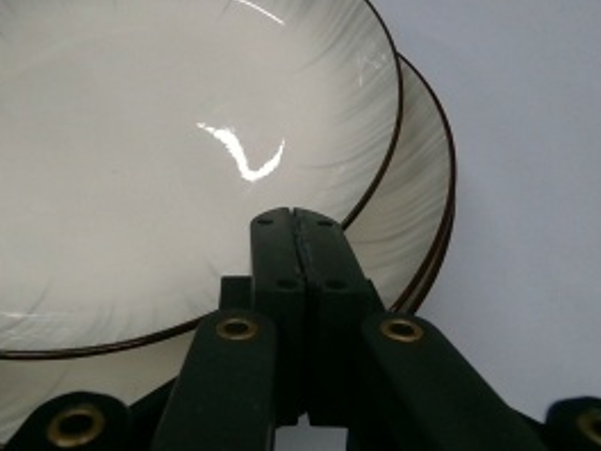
Which is nearer in depth, the top plate near (85, 165) or the point at (536, 363)? Reply in plain English. -> In the comparison between the top plate near (85, 165) and the point at (536, 363), the closer to the camera is the point at (536, 363).
Find the depth of the point at (545, 201). Reply in plain English. -> The point at (545, 201) appears at a camera distance of 0.180m.
The top plate near (85, 165) to the point at (545, 201), how far? Reply in plain English. -> distance from the top plate near (85, 165) to the point at (545, 201) is roughly 0.166m
